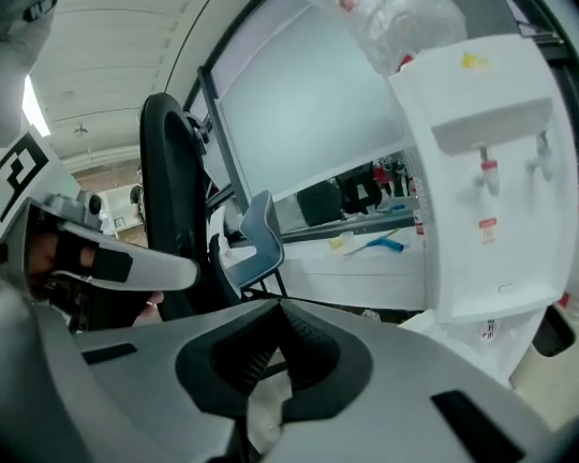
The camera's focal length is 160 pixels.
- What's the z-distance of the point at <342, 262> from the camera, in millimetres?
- 756 millimetres
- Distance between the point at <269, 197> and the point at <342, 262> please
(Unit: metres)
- 0.509 metres
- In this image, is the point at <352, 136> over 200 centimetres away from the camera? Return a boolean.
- False
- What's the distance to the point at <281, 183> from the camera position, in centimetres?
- 127.7 centimetres
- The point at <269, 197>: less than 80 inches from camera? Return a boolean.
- True
